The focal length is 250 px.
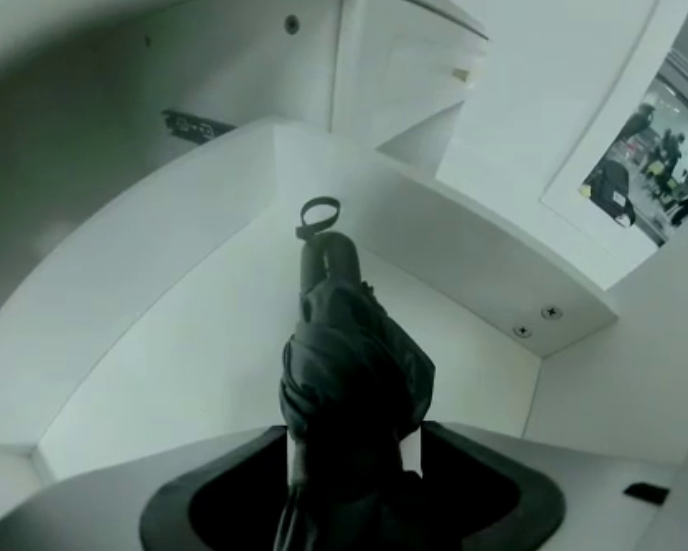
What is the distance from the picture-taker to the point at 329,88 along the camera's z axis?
0.562 feet

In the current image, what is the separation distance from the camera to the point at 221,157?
0.170 m

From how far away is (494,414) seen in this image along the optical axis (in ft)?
0.486

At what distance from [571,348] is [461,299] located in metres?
0.098

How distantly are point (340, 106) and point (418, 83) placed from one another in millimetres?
151

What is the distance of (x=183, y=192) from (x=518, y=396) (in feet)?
0.954

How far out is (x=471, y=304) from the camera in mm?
190

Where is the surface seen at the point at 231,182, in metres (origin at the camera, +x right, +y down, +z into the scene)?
(-0.089, -0.075, 0.189)

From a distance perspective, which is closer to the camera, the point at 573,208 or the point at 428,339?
the point at 428,339

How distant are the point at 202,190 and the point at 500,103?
1072 mm

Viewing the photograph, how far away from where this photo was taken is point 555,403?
0.421 feet

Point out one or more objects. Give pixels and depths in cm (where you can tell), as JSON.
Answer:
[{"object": "open drawer", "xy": [157, 320], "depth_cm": 16.9}, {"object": "folded umbrella", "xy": [358, 358]}]

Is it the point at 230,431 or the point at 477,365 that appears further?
the point at 477,365

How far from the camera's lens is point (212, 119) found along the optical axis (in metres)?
0.271

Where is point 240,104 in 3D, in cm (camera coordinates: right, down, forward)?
(-10.8, -17.9, 23.1)

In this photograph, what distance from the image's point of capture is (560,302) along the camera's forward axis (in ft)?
0.452

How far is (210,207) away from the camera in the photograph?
0.184 meters

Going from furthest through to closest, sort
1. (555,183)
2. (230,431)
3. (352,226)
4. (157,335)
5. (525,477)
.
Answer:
(555,183)
(352,226)
(157,335)
(230,431)
(525,477)
